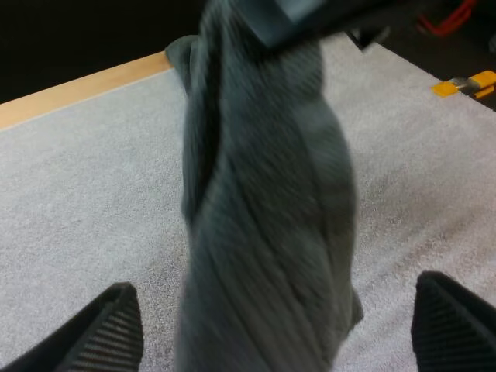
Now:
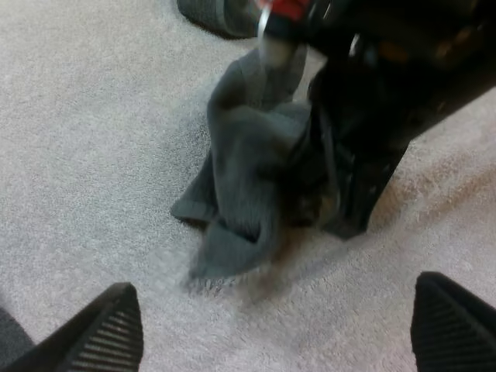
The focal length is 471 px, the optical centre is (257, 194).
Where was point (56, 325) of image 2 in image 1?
out of view
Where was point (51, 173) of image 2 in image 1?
[89, 294]
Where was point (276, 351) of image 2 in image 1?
out of view
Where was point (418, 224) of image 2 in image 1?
hidden
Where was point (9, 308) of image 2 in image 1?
out of view
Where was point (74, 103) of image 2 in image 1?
[109, 225]
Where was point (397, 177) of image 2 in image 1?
hidden
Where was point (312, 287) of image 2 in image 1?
out of view
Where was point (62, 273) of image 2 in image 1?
out of view
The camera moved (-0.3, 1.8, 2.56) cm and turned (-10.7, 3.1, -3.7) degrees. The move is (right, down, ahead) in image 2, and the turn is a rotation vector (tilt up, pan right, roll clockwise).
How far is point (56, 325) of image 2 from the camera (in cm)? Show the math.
Same point in image 1: out of view, so can't triangulate
Depth by eye ~ 34.8 cm
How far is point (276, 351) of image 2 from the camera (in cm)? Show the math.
Same point in image 1: out of view, so can't triangulate
Depth by eye ~ 36.0 cm
